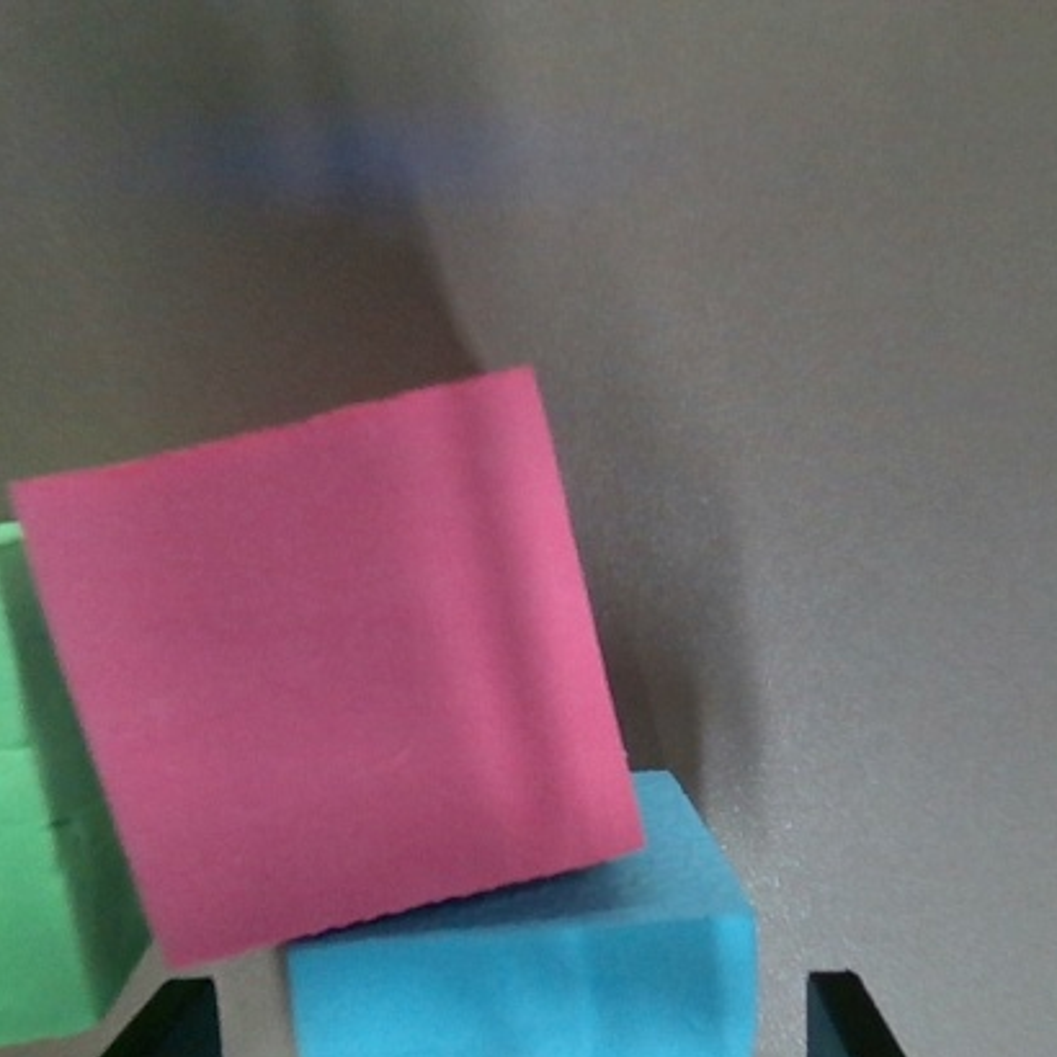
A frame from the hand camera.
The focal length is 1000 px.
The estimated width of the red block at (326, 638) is 5 cm.
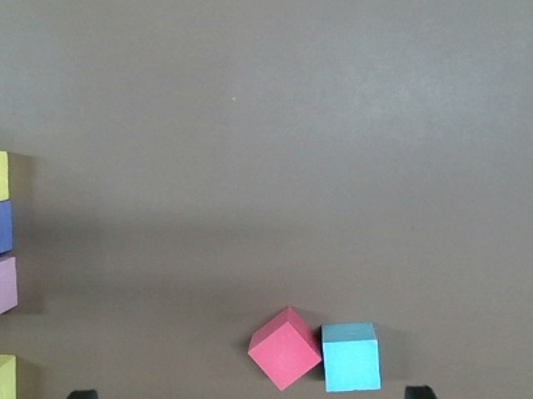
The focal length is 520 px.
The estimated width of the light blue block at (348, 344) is 6 cm.
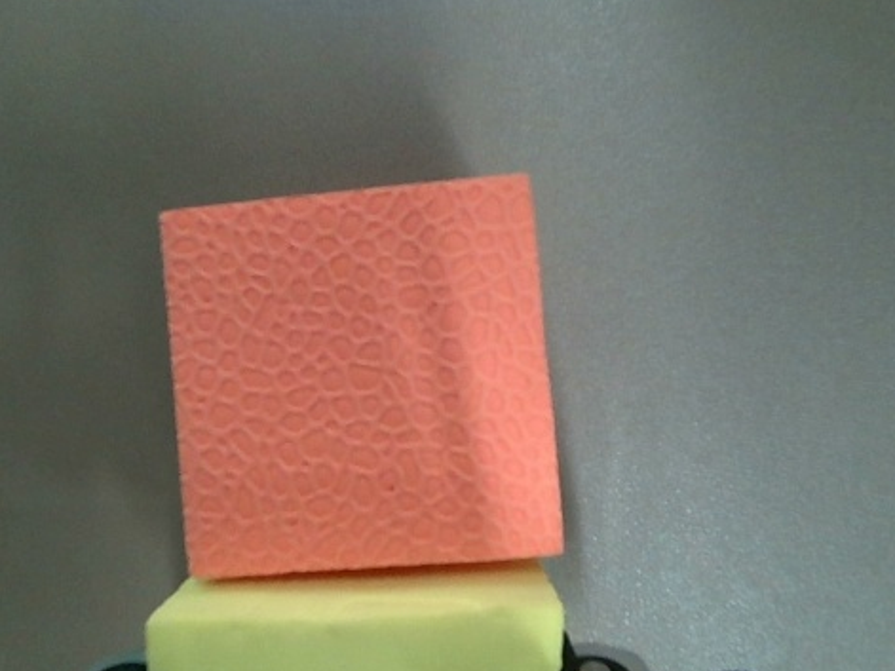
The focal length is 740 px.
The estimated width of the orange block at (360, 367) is 6 cm.
